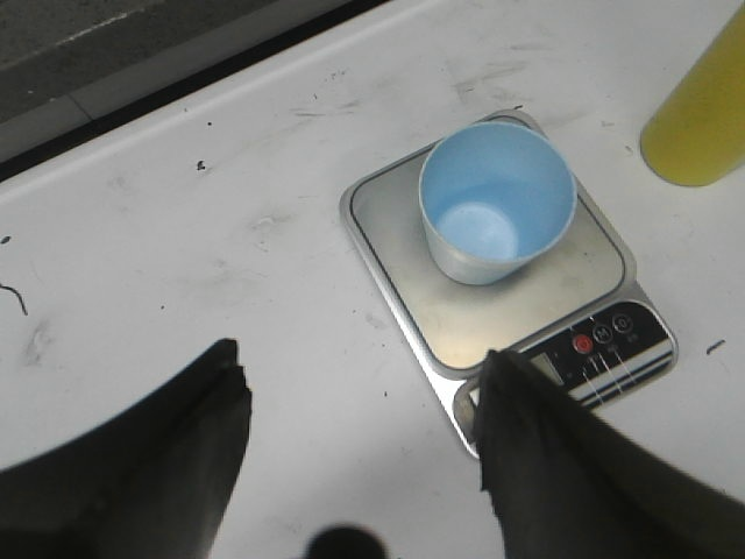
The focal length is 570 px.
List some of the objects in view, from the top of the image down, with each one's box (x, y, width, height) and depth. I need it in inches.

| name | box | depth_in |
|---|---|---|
| yellow cylinder | [640, 3, 105, 183] | 14.2 |
| light blue cup | [419, 122, 158, 163] | 13.6 |
| silver digital scale | [341, 146, 336, 309] | 13.7 |

